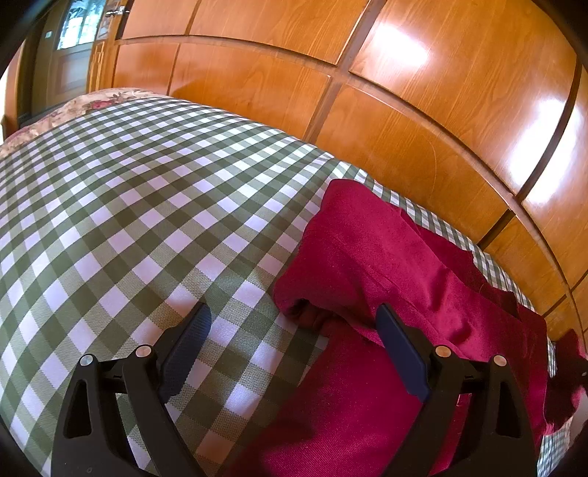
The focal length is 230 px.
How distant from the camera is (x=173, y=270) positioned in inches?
5.16

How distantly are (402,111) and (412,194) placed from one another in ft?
0.481

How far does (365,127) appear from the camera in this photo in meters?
0.329

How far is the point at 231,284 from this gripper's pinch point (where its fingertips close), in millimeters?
42

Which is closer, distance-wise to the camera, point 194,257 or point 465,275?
point 194,257

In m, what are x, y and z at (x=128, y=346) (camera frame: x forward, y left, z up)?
(0.089, 0.089, -0.054)

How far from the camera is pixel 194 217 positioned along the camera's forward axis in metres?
0.167

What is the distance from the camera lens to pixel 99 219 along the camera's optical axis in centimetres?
12.9

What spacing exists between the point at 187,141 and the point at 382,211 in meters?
0.242

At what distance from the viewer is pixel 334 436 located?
0.082 m

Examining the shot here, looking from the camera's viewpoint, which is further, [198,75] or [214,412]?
[198,75]

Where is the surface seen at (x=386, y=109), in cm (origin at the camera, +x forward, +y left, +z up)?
(29.8, -15.1, 22.5)

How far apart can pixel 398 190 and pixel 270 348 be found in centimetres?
35.0

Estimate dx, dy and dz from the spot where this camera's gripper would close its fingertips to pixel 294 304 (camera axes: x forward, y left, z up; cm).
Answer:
(0.3, -0.1, 0.0)

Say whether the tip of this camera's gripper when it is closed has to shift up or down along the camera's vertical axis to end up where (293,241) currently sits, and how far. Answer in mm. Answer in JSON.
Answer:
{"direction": "up", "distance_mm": 39}

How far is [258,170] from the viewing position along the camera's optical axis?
246mm

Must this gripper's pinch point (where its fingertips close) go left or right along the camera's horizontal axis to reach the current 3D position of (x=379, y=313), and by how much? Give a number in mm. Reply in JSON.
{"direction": "right", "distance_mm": 47}

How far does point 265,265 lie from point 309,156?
205mm

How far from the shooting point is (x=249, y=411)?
3.62 inches

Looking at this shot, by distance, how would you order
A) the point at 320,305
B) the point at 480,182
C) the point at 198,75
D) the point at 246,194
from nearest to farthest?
1. the point at 320,305
2. the point at 246,194
3. the point at 480,182
4. the point at 198,75

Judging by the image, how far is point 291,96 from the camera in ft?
1.141

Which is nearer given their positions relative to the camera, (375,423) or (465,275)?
(375,423)

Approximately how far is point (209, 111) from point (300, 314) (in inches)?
14.59

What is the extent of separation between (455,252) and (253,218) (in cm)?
26.2

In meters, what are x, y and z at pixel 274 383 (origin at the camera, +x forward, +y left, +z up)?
(0.107, 0.010, -0.075)

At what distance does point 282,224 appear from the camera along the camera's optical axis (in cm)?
19.6

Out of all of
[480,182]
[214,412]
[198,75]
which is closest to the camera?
[214,412]
